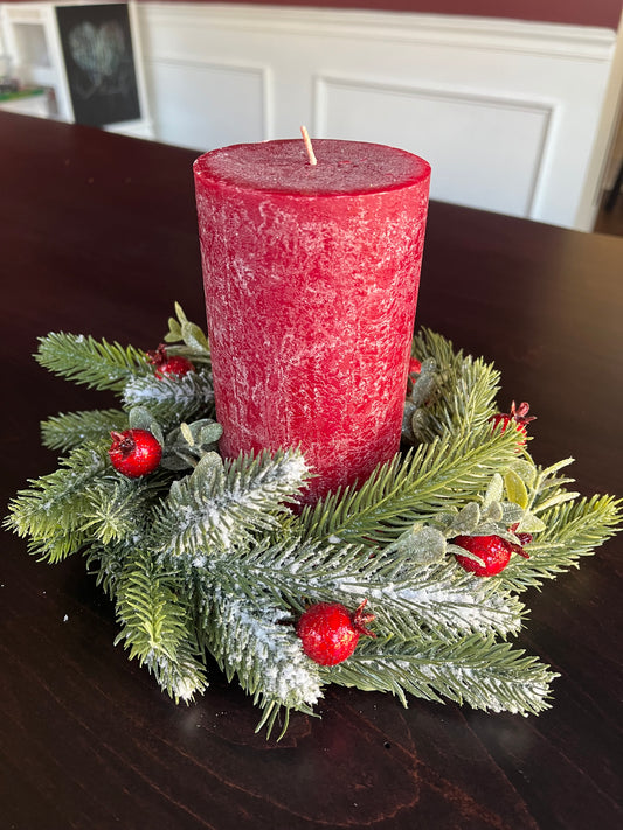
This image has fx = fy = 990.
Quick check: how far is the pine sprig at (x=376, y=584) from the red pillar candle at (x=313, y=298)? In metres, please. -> Roughly 0.109 metres.
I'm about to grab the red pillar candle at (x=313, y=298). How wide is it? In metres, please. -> 0.075 metres, roughly.
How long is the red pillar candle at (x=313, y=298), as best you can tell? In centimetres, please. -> Estimated 12.9 centimetres.
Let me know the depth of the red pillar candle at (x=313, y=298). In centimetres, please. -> Roughly 34.7 centimetres.
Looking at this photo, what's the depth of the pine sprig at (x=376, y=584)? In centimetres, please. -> About 36.8 centimetres from the camera.
